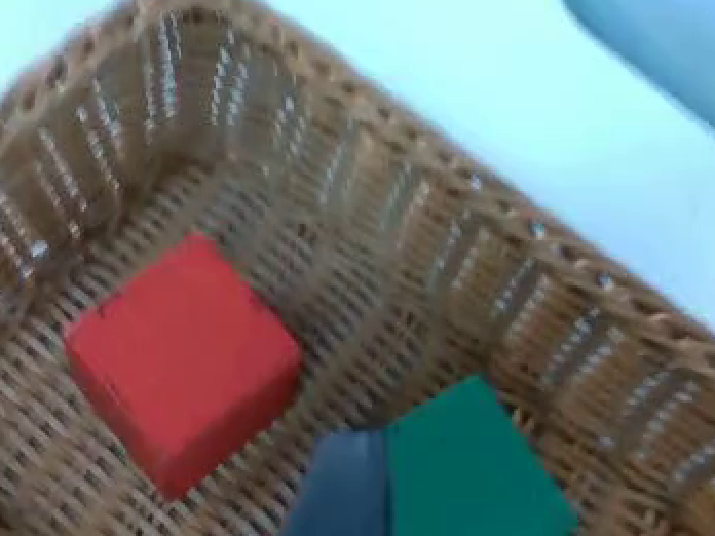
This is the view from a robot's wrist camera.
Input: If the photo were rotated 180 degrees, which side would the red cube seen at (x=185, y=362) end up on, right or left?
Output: Right.
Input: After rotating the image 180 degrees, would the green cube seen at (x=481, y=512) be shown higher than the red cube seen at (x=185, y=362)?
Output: Yes.
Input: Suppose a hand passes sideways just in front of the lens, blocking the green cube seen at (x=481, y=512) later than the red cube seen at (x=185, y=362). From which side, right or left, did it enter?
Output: Left.
